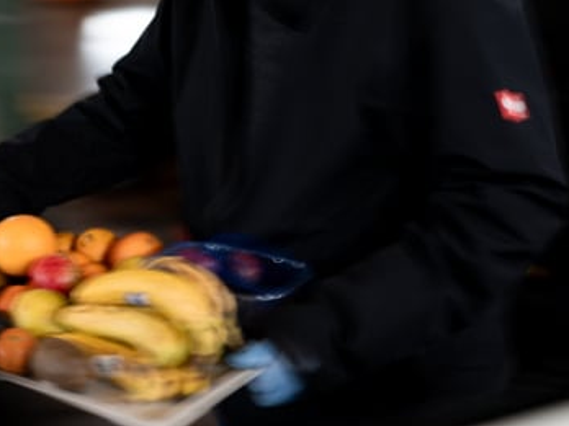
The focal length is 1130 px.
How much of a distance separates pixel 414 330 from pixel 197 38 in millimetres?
520

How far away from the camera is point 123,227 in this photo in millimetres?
4359

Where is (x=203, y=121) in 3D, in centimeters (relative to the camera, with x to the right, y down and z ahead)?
(-11, -12, 150)

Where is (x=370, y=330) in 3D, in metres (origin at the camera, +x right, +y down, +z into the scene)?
(0.09, 0.12, 1.21)

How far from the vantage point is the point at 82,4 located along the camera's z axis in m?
7.92

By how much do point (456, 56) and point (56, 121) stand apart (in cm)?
68

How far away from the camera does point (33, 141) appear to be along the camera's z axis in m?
1.67

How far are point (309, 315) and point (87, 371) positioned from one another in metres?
0.23

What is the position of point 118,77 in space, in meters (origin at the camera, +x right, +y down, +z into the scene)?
(-0.25, -0.21, 1.70)

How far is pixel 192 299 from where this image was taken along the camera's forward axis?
1.20 metres

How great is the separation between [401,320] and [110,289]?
32cm

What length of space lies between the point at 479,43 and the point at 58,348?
57 centimetres

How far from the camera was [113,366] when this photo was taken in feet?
3.70

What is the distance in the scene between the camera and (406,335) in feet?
4.09

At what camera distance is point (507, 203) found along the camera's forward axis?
49.6 inches

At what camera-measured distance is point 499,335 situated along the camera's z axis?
1575 mm

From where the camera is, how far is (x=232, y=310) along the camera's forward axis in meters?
1.22

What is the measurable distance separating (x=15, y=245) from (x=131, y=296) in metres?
0.27
